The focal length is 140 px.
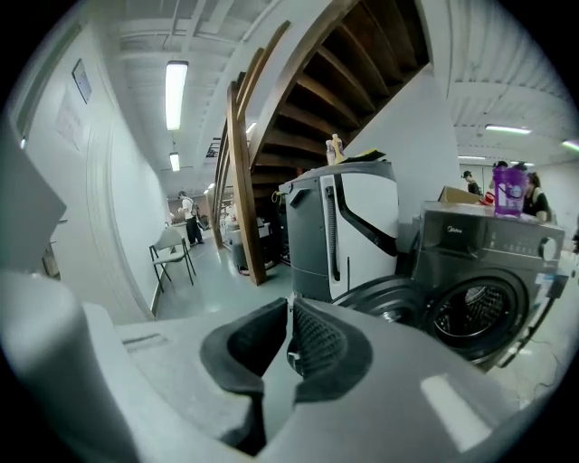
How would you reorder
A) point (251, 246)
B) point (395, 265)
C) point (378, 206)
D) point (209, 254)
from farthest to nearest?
point (209, 254) → point (251, 246) → point (395, 265) → point (378, 206)

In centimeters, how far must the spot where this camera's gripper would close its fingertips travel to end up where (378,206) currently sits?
63.9

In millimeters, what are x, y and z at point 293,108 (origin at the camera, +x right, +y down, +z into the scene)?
(37, -1054, 936)

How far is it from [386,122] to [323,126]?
0.822m

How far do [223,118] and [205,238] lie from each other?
348.0 cm

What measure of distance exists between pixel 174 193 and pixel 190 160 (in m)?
1.091

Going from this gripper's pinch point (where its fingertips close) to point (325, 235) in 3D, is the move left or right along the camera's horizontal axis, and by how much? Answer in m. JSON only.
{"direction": "right", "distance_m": 0.199}

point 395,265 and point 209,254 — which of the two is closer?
point 395,265

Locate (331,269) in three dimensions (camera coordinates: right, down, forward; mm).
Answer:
(236, 212, 730)

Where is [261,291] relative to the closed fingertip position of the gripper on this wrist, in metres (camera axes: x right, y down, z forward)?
(-0.292, 0.589, 1.259)

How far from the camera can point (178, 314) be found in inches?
39.93

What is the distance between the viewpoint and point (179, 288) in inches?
57.55

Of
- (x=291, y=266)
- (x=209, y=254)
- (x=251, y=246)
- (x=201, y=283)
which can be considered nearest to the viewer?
(x=291, y=266)

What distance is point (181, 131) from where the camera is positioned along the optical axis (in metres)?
1.779

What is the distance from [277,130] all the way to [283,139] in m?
0.106

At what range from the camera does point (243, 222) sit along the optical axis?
1.309m

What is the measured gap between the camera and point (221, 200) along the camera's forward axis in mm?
2112

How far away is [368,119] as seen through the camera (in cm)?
127.7

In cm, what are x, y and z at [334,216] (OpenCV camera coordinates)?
(22.6, -7.3, 66.6)

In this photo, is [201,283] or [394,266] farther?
[201,283]

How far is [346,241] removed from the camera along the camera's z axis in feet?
2.143

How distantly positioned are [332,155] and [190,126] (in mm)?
2602

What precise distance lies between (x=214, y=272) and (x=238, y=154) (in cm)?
165.8

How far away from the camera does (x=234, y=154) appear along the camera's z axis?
1160mm

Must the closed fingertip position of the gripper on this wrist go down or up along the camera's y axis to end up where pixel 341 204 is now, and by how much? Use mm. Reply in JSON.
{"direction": "up", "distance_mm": 181}

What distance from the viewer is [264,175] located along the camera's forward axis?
1563mm

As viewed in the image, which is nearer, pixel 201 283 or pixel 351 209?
pixel 351 209
